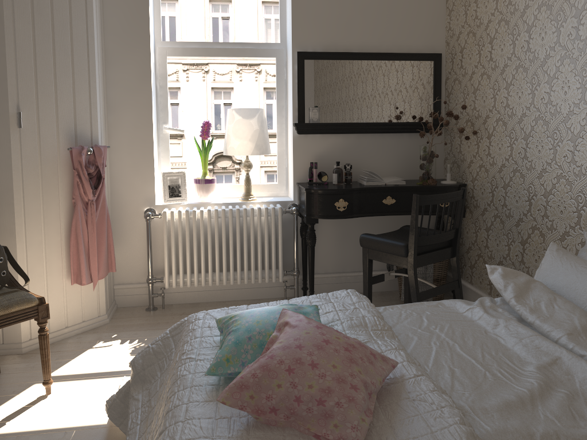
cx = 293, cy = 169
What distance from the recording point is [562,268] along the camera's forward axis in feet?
6.55

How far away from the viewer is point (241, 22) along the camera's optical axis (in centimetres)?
371

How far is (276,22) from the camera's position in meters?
3.75

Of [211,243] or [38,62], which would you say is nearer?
[38,62]

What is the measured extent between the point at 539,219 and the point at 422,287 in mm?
999

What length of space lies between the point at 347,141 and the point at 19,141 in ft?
6.77

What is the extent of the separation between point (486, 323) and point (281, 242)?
178 centimetres

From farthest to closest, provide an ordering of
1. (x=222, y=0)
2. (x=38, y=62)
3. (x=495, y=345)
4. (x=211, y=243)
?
1. (x=222, y=0)
2. (x=211, y=243)
3. (x=38, y=62)
4. (x=495, y=345)

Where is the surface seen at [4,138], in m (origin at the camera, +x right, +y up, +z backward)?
(-1.52, 0.16, -2.66)

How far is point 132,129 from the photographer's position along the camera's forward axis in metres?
3.38

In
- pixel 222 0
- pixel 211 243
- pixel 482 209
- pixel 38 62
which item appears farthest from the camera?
pixel 222 0

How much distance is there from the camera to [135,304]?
346 cm

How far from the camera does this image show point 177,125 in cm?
367

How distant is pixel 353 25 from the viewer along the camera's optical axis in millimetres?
3554

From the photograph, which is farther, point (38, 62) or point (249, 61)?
point (249, 61)

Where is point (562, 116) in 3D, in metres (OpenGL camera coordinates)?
(1.30, 0.25, -2.44)

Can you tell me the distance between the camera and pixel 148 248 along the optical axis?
335 centimetres

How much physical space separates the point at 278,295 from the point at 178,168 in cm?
117

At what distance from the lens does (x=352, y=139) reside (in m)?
3.62

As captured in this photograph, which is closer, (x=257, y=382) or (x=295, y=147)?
(x=257, y=382)

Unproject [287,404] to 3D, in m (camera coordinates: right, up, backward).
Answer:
(-0.01, -0.55, -1.17)

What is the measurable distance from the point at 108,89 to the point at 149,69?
12.0 inches

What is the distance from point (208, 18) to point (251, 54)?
41 centimetres
